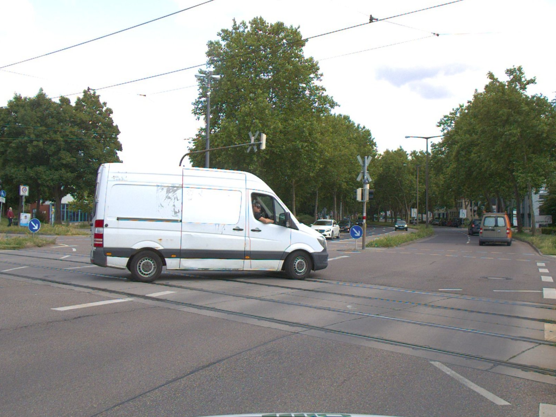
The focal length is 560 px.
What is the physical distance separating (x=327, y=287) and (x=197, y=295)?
303cm

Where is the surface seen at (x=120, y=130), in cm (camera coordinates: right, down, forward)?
(-1623, -759, 5757)

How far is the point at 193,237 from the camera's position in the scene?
1285 centimetres

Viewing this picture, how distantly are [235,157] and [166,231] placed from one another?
33.3 m

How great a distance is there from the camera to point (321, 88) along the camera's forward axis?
50.8 meters

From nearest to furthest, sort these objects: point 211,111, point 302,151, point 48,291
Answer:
point 48,291 < point 302,151 < point 211,111

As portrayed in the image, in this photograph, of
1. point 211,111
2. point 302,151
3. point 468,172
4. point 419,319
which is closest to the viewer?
point 419,319

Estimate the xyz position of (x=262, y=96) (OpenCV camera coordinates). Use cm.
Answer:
(-132, -899, 4738)

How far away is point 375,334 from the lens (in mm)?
7437

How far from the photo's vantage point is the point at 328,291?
11.7 metres

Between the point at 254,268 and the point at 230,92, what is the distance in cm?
3559

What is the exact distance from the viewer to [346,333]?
748 centimetres

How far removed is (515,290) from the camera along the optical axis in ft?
39.3

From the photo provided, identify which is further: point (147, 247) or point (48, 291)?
point (147, 247)

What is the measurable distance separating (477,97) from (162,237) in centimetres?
3829

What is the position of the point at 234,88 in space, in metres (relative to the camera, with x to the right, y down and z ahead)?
(-3.70, -9.60, 47.15)

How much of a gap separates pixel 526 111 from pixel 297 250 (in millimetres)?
34393

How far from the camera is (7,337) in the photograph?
6.58m

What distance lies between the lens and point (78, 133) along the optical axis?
169 ft

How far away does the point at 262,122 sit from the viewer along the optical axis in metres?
45.0

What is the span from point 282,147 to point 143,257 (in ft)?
121

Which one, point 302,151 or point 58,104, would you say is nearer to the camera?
point 302,151

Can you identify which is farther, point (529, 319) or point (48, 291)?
point (48, 291)
